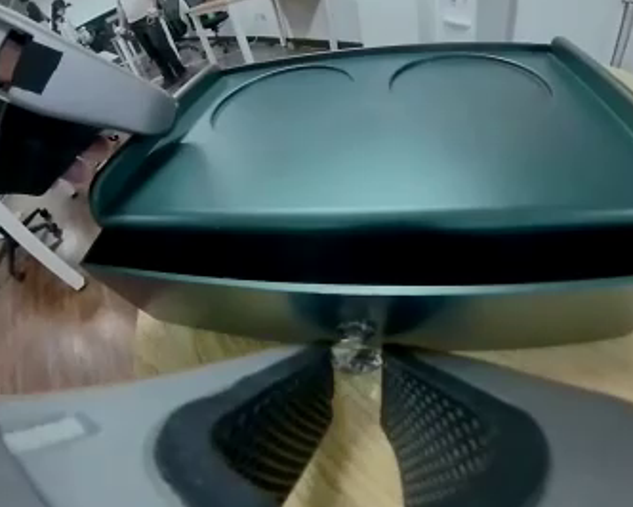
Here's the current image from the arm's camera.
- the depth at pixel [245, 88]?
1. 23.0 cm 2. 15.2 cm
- 2.
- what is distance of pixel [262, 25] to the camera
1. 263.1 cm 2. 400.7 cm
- 1.
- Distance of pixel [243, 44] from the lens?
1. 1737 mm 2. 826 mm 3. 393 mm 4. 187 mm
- 1.
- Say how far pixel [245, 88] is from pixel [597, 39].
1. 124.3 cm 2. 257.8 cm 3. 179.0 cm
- 3.
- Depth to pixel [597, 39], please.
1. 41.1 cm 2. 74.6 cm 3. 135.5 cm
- 2.
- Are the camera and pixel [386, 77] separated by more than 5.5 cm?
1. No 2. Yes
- 2.
